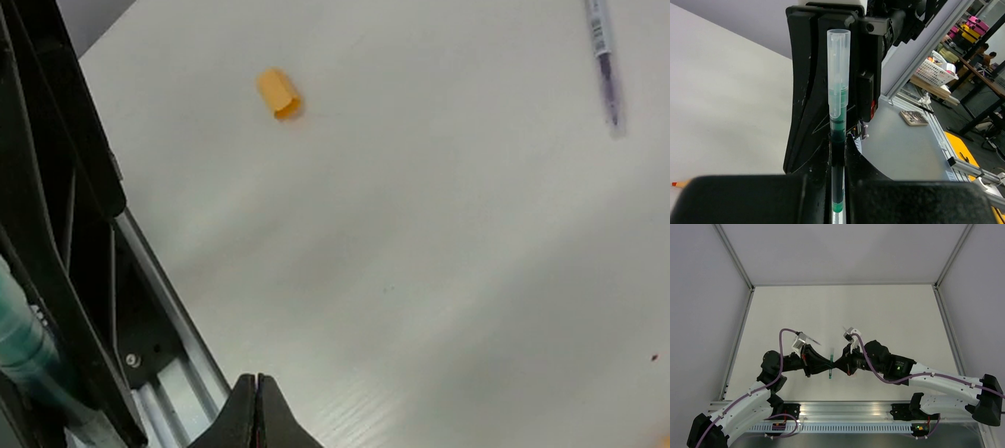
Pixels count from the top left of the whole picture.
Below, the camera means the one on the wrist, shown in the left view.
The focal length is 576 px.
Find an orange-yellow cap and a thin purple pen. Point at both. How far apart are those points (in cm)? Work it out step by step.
Orange-yellow cap: at (279, 94), depth ≈ 43.1 cm
Thin purple pen: at (598, 35), depth ≈ 34.2 cm
Gap in the image plane ≈ 19.0 cm
Depth gap = 43.1 − 34.2 = 8.9 cm
Straight-line distance = √(gap in the image plane² + depth gap²) = √(19.0² + 8.9²) = 21.0 cm
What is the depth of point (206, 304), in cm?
42.7
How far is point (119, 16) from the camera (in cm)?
63.6
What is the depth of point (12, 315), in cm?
8.9
